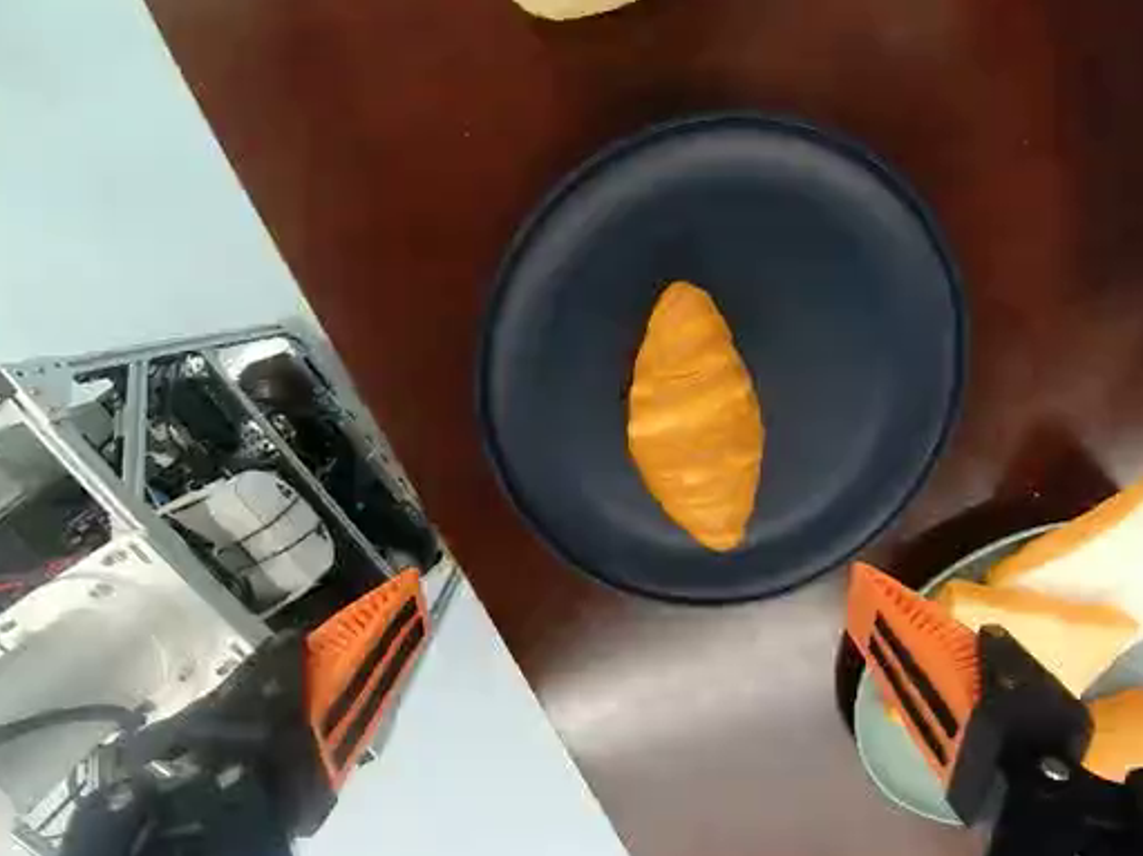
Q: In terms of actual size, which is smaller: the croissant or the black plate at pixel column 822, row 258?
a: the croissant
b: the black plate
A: a
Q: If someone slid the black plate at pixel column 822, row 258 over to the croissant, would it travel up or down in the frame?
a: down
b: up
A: a
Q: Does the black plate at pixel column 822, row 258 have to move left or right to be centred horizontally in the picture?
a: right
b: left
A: b
